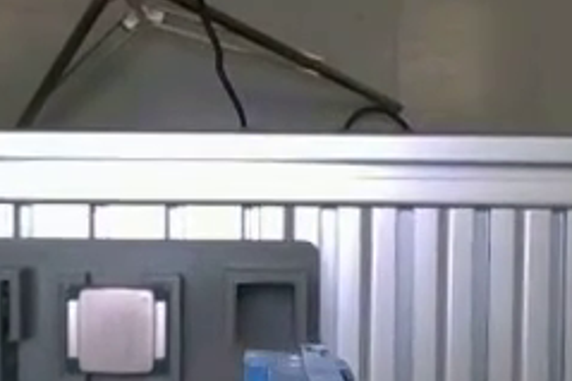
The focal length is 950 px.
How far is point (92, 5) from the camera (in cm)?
96.8
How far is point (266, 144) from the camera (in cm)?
48.9
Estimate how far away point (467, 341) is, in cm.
49.2
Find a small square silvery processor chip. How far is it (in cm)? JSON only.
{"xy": [116, 319], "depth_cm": 47.0}
